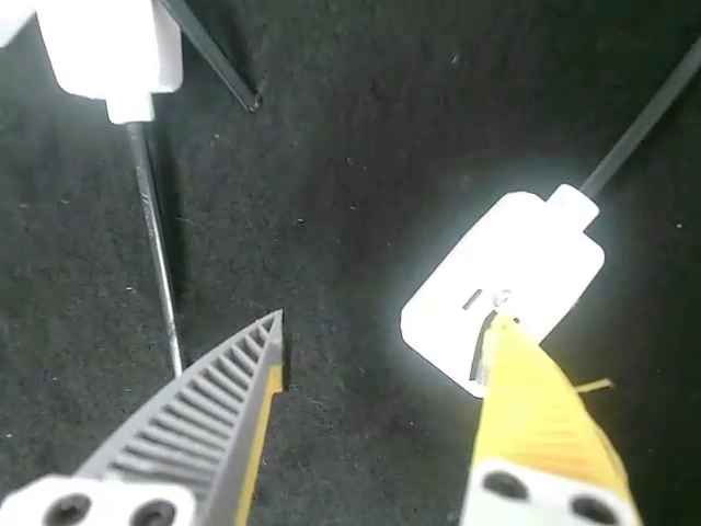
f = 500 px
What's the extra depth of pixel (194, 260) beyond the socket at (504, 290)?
Around 24 millimeters, I think.
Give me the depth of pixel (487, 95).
It's roughly 133 millimeters from the lens.
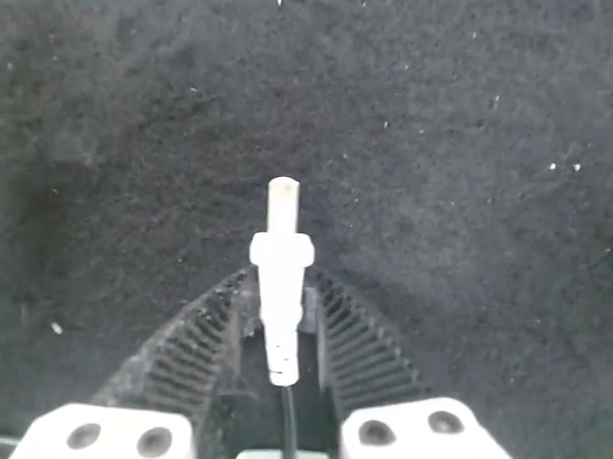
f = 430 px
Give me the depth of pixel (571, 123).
It's roughly 118 millimeters from the lens.
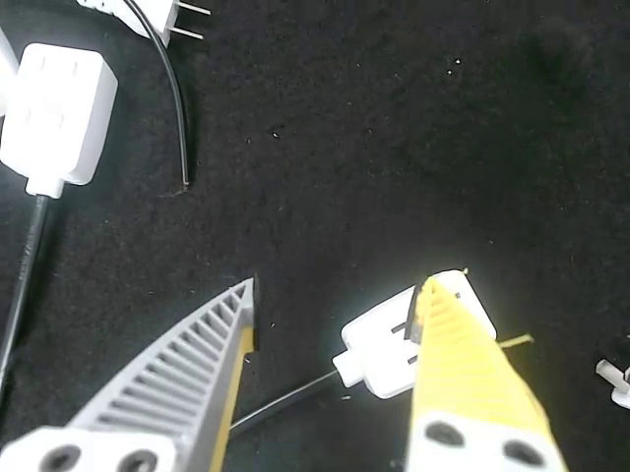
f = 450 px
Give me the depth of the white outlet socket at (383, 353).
It's roughly 155 millimeters from the lens.
